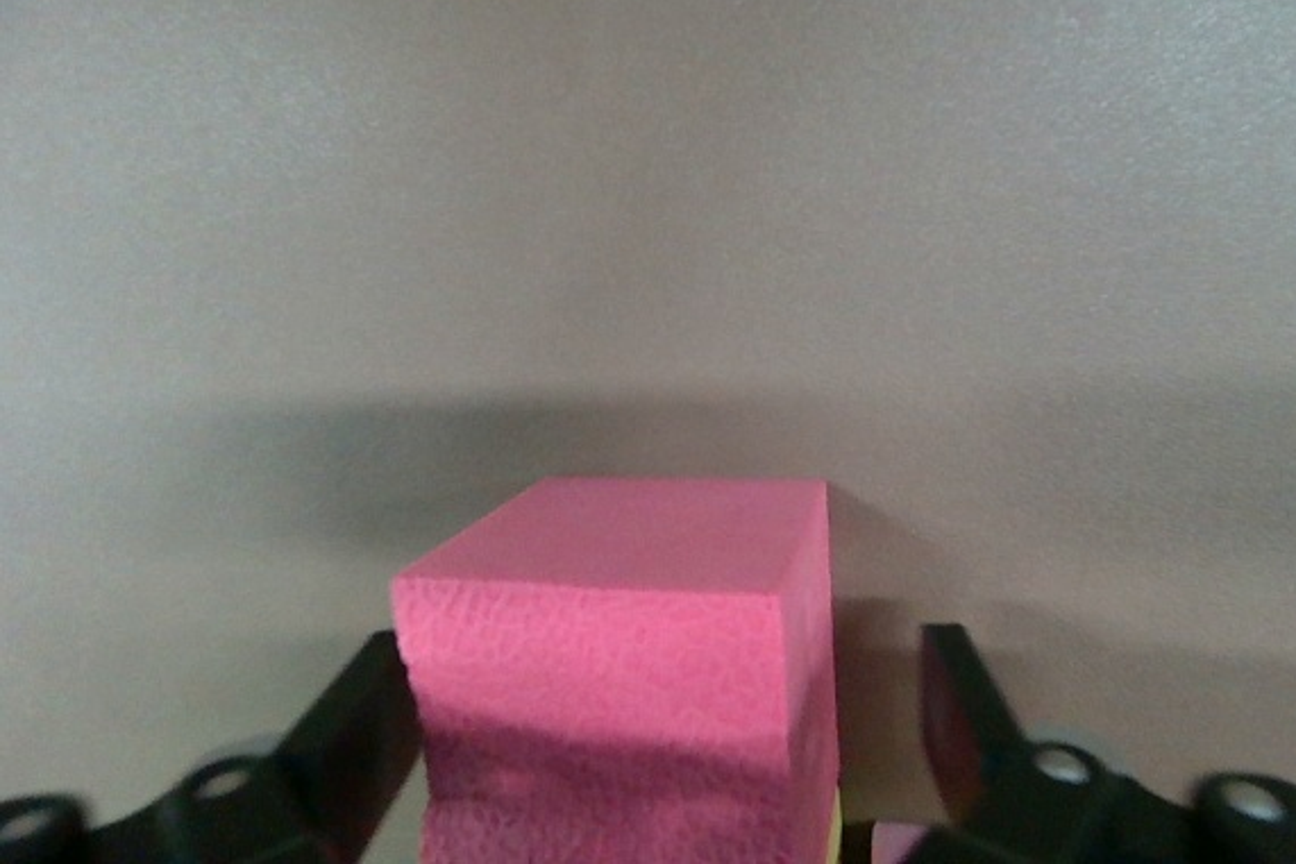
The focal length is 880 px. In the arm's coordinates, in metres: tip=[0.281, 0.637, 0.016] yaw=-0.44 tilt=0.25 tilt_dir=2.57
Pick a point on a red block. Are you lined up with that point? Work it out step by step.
Red block: at (618, 651)
Where the gripper would land: (674, 642)
Offset right in the image: about 0.006 m, ignoring height (the point only appears left of the landing spot because of the viewpoint)
Offset up in the image: about 0.020 m
Image right, in the arm's axes = (cos(yaw), sin(yaw)) = (cos(-0.44), sin(-0.44)) = (0.905, -0.426)
Image up, in the arm's axes = (-sin(yaw), cos(yaw)) = (0.426, 0.905)
Move = offset right * image right + offset up * image up = 0.006 * (0.905, -0.426) + 0.020 * (0.426, 0.905) = (0.014, 0.016) m
Goal = tip + move = (0.281, 0.637) + (0.014, 0.016) = (0.295, 0.653) m
Length of the move = sqrt(0.014^2 + 0.016^2) = 0.021 m
Lined up (within 0.02 m)? 0.021 >= 0.02, so no
